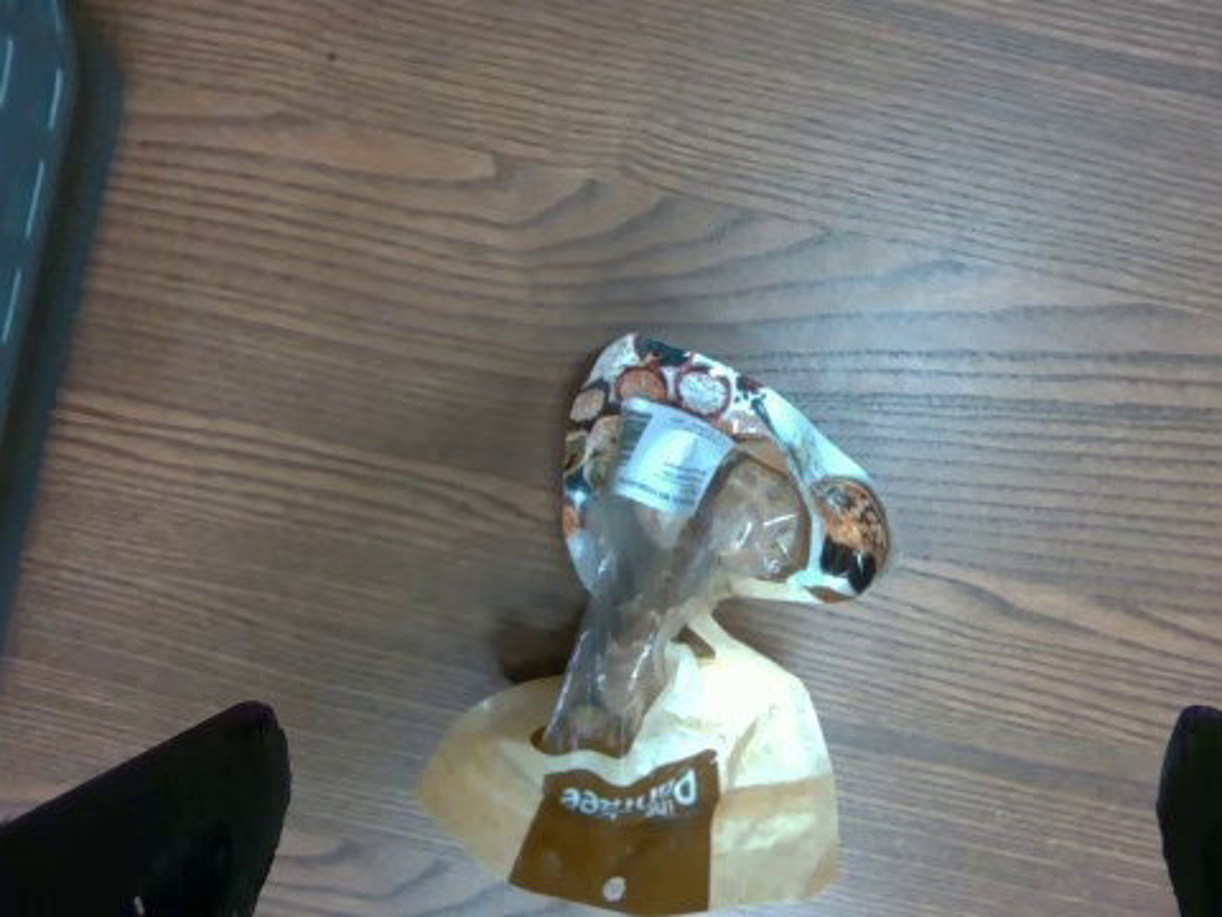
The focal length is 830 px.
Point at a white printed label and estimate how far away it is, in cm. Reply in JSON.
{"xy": [670, 454], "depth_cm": 29.0}
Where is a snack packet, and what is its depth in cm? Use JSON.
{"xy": [625, 780], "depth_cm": 28.9}
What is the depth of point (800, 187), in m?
0.32
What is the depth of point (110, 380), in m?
0.33
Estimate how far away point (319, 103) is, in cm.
31.7
